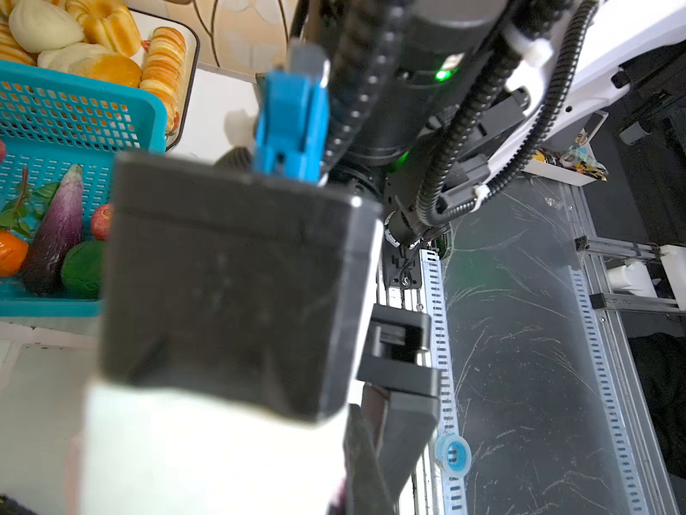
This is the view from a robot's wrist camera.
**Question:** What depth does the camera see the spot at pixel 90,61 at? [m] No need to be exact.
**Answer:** Estimated at 0.40 m.

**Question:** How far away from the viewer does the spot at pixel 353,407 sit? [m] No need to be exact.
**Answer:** Roughly 0.09 m.

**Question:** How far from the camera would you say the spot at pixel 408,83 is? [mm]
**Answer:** About 92 mm.

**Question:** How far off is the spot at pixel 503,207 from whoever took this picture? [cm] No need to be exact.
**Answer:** About 64 cm from the camera.

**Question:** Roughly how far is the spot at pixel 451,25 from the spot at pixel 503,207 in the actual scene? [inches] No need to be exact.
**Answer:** My estimate is 25 in.

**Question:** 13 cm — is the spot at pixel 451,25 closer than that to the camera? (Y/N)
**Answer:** Y

